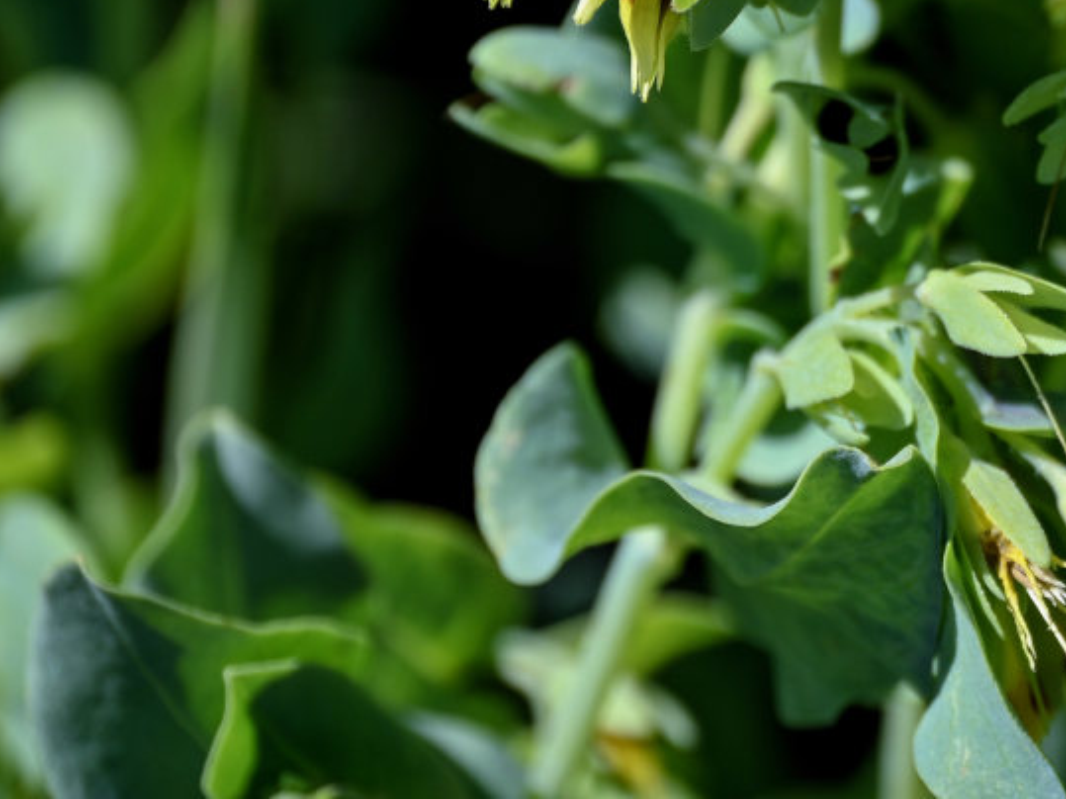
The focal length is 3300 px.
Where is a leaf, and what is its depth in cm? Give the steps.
Location: (764, 558)
Endpoints: (485, 443), (936, 620)
Size in the image = √((936 - 485)² + (620 - 443)²) = 484 px
Physical size ≈ 4.4 cm
Distance = focal length × physical size / size in the image = 3300 × 4.4 / 484 = 30.0 cm
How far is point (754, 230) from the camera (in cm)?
32.1
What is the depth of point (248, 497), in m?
0.351
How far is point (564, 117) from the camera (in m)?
0.323
